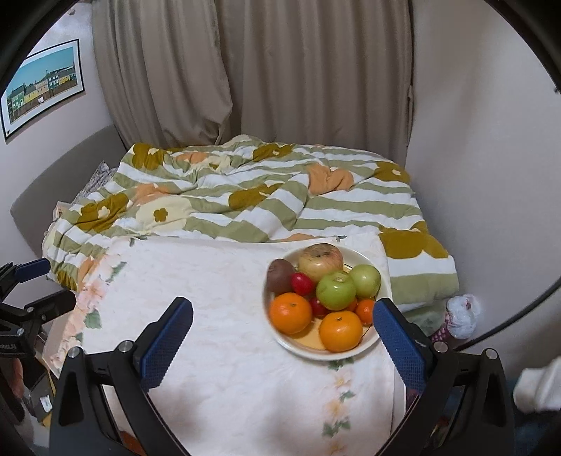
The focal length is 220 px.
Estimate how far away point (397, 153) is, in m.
1.156
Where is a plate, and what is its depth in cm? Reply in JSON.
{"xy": [304, 344], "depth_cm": 27.6}
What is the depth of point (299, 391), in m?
0.234
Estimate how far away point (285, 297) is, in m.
0.285
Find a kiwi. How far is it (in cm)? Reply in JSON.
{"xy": [279, 271], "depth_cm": 30.4}
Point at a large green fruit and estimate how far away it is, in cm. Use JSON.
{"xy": [336, 292], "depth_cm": 26.0}
